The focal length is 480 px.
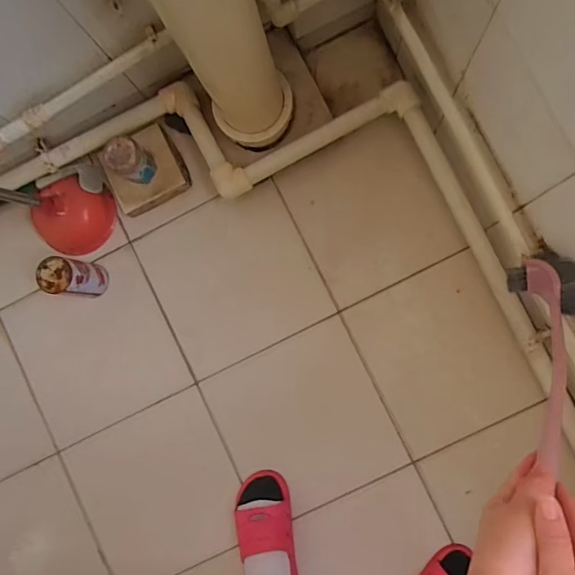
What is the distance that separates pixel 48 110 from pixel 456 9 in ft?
2.062

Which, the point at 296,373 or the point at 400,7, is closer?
the point at 400,7

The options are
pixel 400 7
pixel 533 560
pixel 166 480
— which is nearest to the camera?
pixel 533 560

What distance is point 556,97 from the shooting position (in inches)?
19.57

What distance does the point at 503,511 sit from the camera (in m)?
0.360

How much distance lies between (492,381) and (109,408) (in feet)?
2.370

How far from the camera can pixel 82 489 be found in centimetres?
89.6

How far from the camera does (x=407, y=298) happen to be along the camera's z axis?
85.8cm

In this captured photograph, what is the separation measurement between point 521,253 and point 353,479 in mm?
553

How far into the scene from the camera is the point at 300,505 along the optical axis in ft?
3.078

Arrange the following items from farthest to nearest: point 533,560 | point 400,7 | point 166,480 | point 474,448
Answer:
point 166,480 > point 474,448 > point 400,7 > point 533,560

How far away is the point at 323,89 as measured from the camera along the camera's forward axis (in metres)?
0.902

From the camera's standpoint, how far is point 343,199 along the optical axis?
87.9cm

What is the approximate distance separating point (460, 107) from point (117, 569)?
3.256 ft

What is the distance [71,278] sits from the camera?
2.707ft

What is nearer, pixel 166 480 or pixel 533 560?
pixel 533 560

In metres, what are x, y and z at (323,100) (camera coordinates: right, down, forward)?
(0.068, -0.345, 0.885)

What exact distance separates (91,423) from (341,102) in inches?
30.96

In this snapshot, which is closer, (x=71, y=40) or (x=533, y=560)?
(x=533, y=560)

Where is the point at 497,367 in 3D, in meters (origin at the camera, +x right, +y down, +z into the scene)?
(0.368, 0.141, 0.811)

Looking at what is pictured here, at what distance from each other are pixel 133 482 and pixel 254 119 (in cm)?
68.3

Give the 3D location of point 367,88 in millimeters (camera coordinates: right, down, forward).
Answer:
(151, -375, 898)

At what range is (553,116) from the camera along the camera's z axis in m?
0.513
